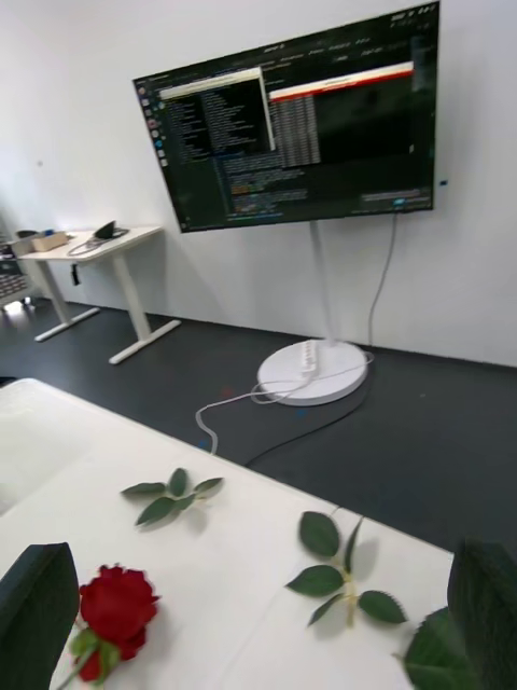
Rotate this picture by 180°. Which side is the big leaf at pixel (317,580) on relative to the red flower at pixel (119,607), left or right? -> left
If this image were mirrored left-to-right, would the big leaf at pixel (317,580) then be to the right or left of the stem at pixel (88,654)? -> left
